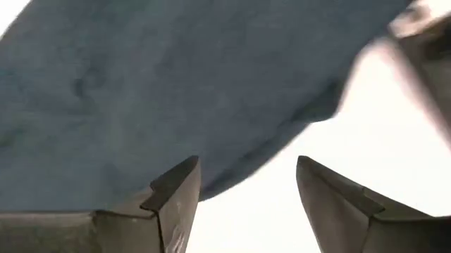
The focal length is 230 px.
Find the gripper displacement, left-right and up-down in the camera view, that aligns it with the legs @ (232, 176). Answer in a sentence.

I'd say 0.5cm to the left and 4.9cm down.

How far forward must the end effector still travel before its fingertips draw even with the legs @ (232, 176)? Tell me briefly.

Something like 6.7cm.

